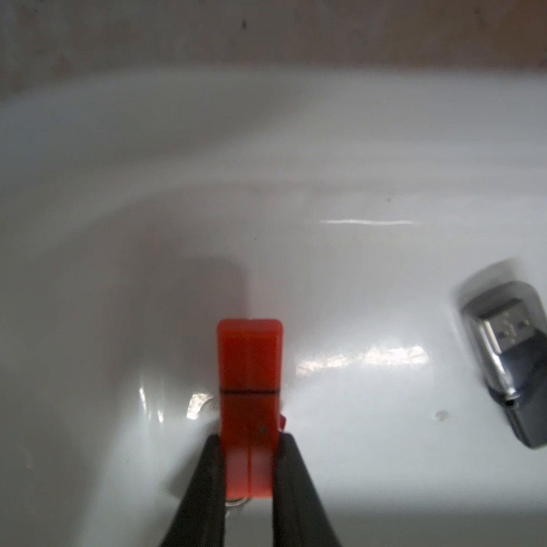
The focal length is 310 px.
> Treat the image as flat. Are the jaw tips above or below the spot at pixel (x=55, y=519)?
Above.
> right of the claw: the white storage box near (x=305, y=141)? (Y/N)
Y
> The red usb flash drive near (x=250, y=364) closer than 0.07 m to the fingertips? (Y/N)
Y
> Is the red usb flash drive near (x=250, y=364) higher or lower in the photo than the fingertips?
Higher.
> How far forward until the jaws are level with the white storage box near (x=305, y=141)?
Approximately 26 mm.
